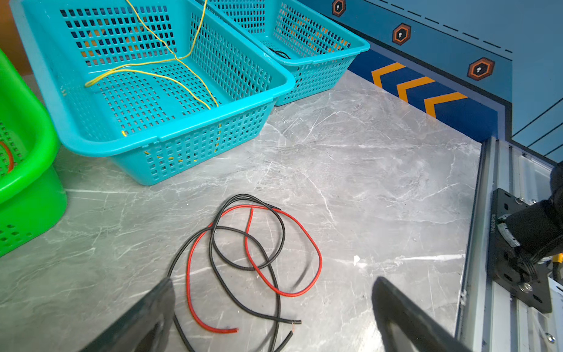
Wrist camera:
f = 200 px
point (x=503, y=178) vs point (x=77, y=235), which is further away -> point (x=503, y=178)
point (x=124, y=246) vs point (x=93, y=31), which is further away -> point (x=93, y=31)
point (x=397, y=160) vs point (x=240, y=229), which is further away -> point (x=397, y=160)
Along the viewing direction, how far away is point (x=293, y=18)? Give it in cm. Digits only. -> 55.7
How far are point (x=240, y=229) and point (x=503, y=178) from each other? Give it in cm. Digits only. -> 53.8
